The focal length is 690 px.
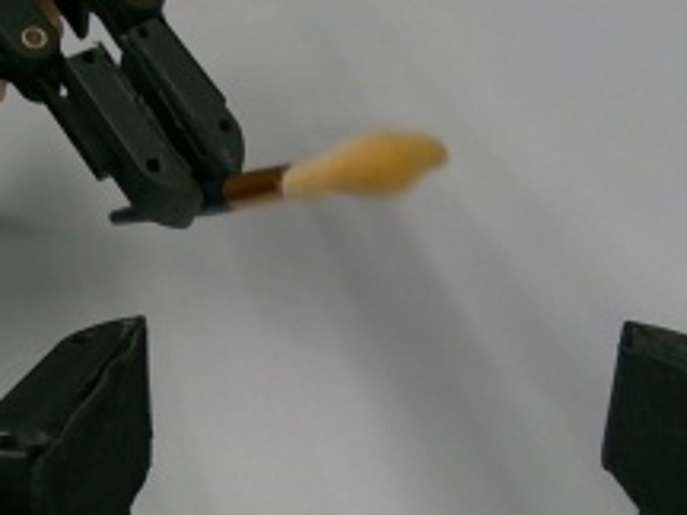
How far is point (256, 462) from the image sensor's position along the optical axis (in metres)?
0.246

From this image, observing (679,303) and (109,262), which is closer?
(679,303)

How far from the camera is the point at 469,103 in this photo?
0.350 m

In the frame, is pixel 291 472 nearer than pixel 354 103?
Yes

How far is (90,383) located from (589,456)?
19.1 centimetres

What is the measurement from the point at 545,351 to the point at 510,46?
0.186 metres

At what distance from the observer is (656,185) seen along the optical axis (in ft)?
0.962

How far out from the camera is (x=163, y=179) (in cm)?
14.8

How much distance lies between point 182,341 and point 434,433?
4.49 inches

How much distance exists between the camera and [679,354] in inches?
3.46

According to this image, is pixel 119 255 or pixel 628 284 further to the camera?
pixel 119 255

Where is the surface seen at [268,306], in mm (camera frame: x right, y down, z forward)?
(-32, 21, 291)

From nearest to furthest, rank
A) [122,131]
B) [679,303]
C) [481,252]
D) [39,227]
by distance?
[122,131]
[679,303]
[481,252]
[39,227]

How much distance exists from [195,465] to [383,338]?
0.284ft

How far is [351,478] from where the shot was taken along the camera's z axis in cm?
23.6

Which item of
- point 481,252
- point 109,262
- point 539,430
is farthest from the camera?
point 109,262

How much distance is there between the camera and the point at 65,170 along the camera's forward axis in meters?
0.381

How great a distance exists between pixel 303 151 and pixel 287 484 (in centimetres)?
17.4

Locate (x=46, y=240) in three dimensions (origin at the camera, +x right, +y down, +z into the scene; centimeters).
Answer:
(-15.2, -0.9, 34.6)

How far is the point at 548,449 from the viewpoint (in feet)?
0.754

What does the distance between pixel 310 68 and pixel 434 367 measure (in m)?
0.207

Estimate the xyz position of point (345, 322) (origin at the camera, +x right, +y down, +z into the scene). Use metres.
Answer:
(0.000, 0.027, 0.279)

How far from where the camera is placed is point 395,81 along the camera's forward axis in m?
0.372
